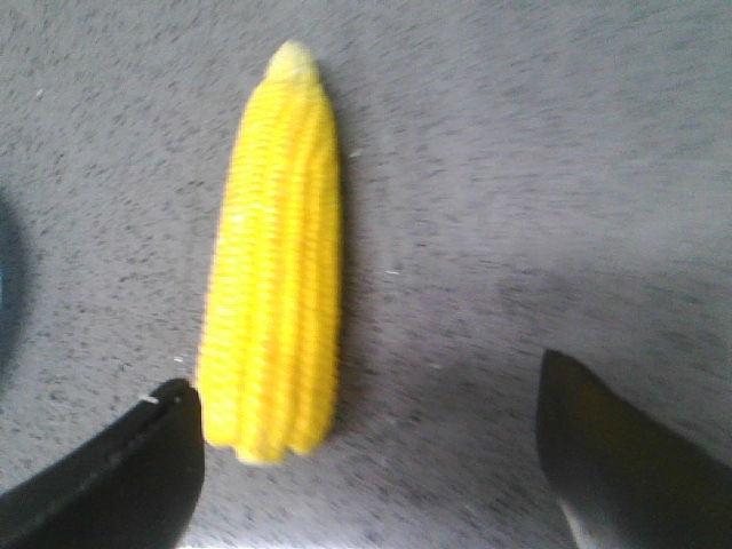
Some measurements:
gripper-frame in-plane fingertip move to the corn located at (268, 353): left by 4 cm / down by 3 cm
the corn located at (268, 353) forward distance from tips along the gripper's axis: 8 cm
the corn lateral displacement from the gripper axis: left by 4 cm
